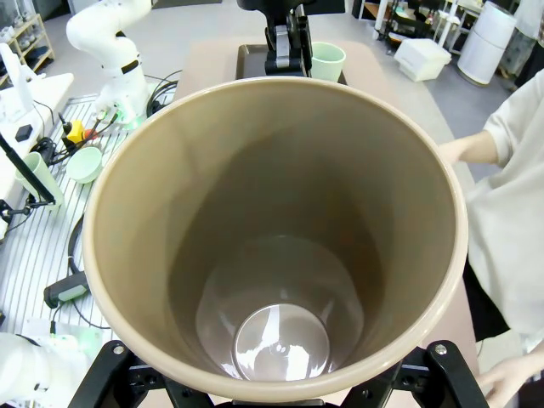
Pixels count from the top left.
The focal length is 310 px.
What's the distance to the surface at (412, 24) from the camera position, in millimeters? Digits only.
2208
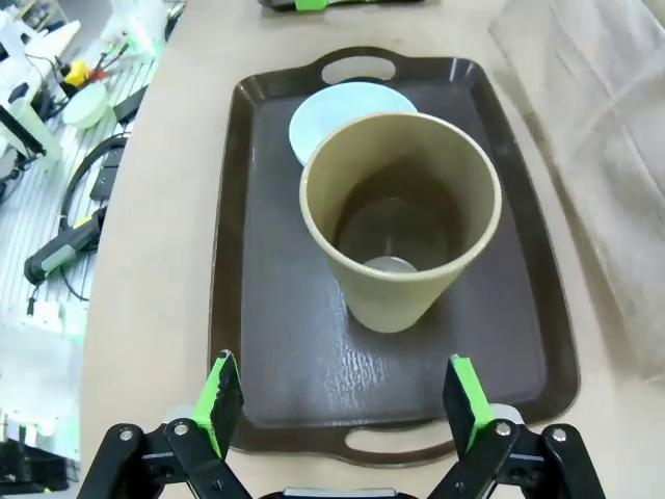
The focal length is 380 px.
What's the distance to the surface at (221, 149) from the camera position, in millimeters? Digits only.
388
